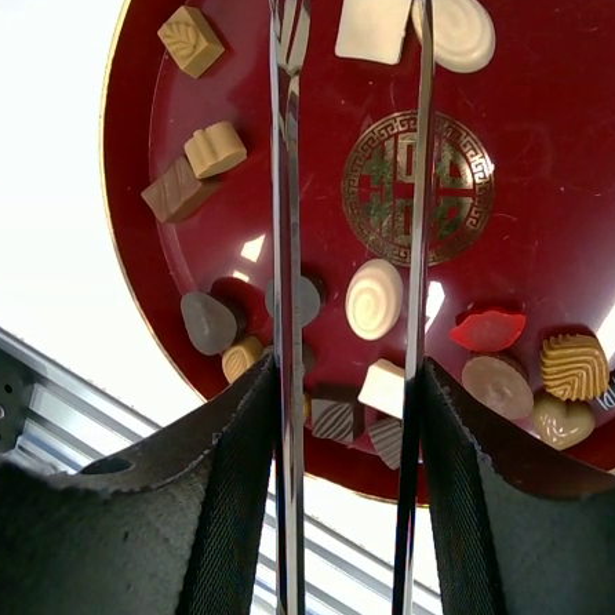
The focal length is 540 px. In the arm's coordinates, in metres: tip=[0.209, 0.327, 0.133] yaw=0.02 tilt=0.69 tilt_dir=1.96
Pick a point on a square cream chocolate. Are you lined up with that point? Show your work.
Square cream chocolate: at (372, 24)
Going straight down, the gripper lands at: (420, 289)
Gap right in the picture ≈ -0.020 m
Gap up in the picture ≈ 0.111 m
Picture right, in the arm's axes = (cos(yaw), sin(yaw)) = (cos(0.02), sin(0.02)) = (1.000, 0.020)
Picture up, in the arm's axes = (-sin(yaw), cos(yaw)) = (-0.020, 1.000)
Move = gap right * picture right + gap up * picture up = -0.020 * (1.000, 0.020) + 0.111 * (-0.020, 1.000) = (-0.022, 0.111) m
New position = tip + move = (0.209, 0.327) + (-0.022, 0.111) = (0.187, 0.438) m
Length of the move = sqrt((-0.022)^2 + 0.111^2) = 0.113 m
Lined up (within 0.02 m)? 0.113 >= 0.02, so no
